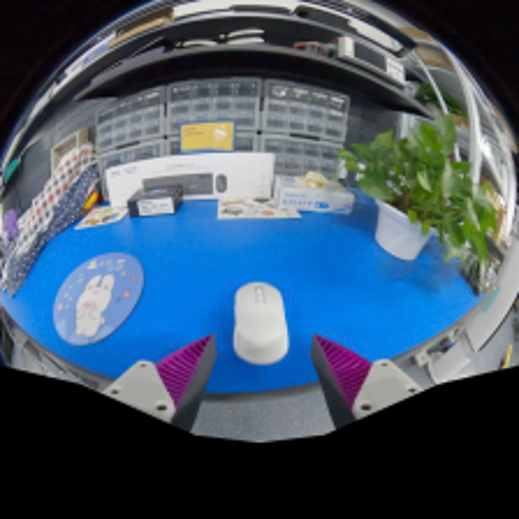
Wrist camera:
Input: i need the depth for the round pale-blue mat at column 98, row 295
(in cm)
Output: 24.6 cm
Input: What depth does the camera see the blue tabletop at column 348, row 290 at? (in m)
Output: 0.304 m
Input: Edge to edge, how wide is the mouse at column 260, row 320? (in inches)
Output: 2.3 in
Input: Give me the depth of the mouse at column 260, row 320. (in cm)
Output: 21.8 cm
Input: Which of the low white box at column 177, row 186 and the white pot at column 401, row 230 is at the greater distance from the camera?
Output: the low white box
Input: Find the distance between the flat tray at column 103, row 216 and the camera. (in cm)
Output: 47.9 cm
